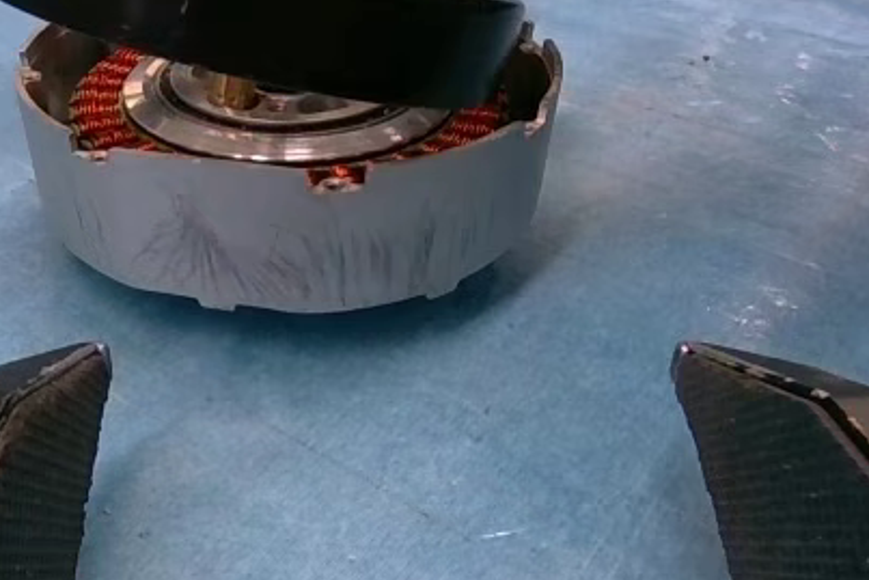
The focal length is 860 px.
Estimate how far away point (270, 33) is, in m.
0.10
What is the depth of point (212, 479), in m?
0.12
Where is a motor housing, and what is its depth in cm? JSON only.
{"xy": [292, 199], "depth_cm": 11.7}
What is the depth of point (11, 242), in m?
0.16
